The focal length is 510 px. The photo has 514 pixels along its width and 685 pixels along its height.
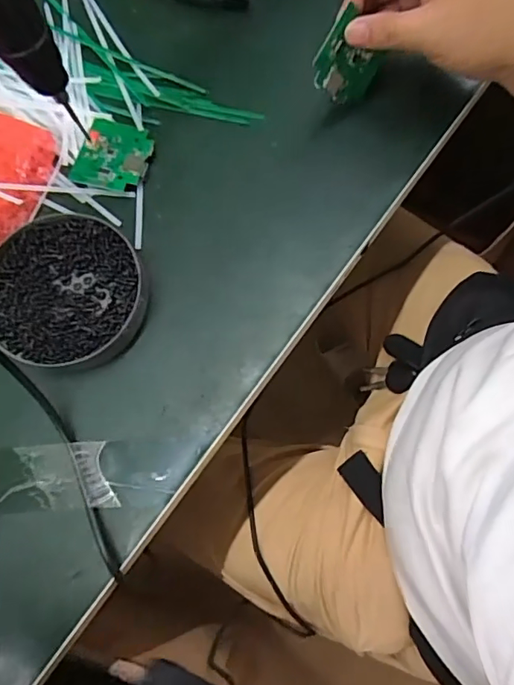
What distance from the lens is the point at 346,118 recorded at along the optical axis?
0.411 metres

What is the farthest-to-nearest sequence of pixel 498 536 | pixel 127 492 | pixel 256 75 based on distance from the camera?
pixel 256 75 > pixel 127 492 > pixel 498 536

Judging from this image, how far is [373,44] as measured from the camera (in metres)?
0.367

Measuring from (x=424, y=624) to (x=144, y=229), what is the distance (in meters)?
0.390

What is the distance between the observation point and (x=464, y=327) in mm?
519

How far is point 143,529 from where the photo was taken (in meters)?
0.351

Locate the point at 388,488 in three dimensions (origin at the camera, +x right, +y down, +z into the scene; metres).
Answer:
(0.113, 0.125, 0.424)

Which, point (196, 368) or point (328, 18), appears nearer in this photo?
point (196, 368)

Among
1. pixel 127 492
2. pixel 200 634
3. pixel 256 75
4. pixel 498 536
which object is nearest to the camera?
pixel 498 536

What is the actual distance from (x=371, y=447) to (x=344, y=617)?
0.164 metres

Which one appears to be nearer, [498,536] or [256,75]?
[498,536]

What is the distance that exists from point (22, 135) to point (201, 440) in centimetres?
26.7

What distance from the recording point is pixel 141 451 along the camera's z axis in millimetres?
363

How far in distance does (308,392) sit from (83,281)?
0.719 meters

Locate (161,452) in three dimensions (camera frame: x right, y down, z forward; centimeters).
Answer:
(-6.6, 7.8, 36.2)

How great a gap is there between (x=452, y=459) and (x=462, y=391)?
2.05 inches

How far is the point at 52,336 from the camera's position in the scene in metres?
0.374

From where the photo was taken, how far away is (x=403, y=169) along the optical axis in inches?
15.79

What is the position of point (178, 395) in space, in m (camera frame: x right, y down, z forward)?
(-0.055, 0.039, 0.371)

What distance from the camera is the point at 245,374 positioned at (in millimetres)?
370

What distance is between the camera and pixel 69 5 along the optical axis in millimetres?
482

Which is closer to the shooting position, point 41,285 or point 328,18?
point 41,285

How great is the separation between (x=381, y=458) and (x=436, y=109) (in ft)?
1.000
